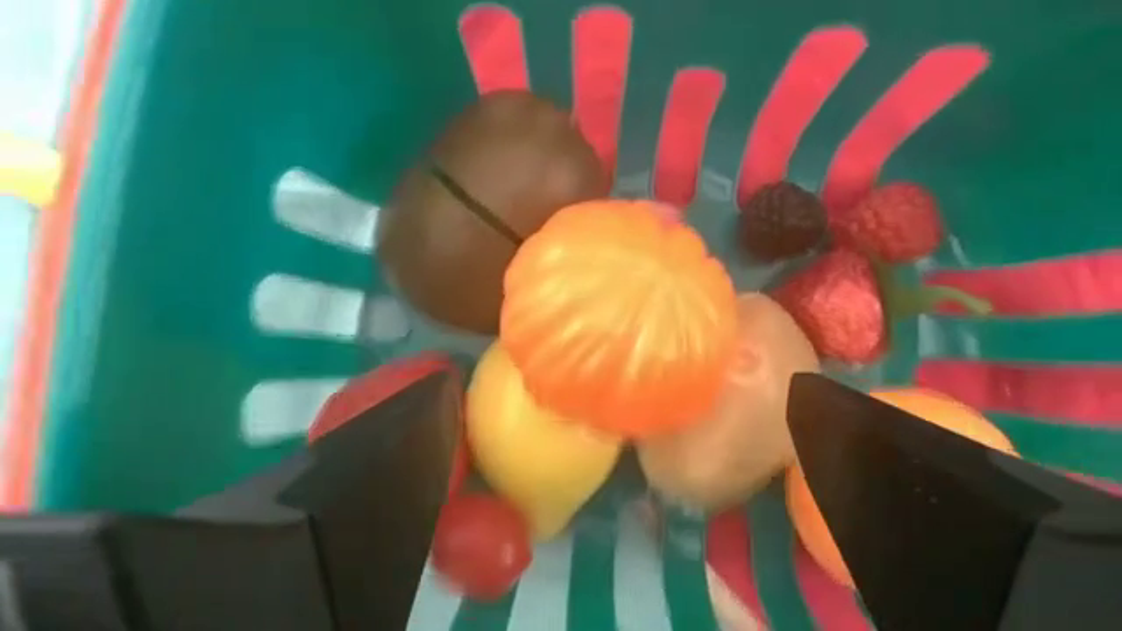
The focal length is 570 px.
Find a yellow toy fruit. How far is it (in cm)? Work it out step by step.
Pixel: (547, 458)
Edges: (466, 402), (589, 496)
Apparent span = sqrt((589 - 466)^2 + (496 - 402)^2) = 155 px
True span: about 3.7 cm
Depth = focal length * true span / apparent span = 570 * 3.7 / 155 = 13.6 cm
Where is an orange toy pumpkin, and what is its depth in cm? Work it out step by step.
Pixel: (617, 321)
Edges: (500, 319), (735, 319)
Apparent span = 735 - 500 = 235 px
True span: about 4.8 cm
Depth = focal length * true span / apparent span = 570 * 4.8 / 235 = 11.6 cm
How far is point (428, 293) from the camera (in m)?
0.144
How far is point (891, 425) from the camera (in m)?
0.082
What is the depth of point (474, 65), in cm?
14.1
